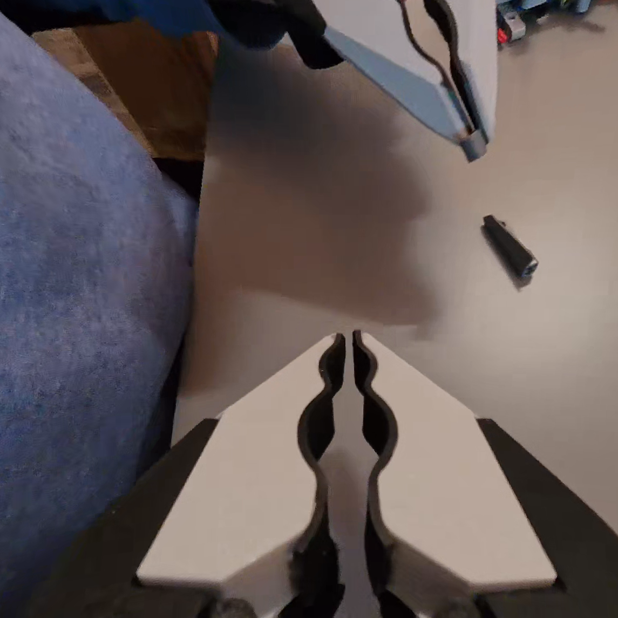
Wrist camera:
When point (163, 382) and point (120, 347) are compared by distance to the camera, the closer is point (120, 347).
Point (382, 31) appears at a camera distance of 0.16 m.
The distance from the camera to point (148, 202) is 0.23 m.
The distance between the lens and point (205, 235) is 0.27 m.
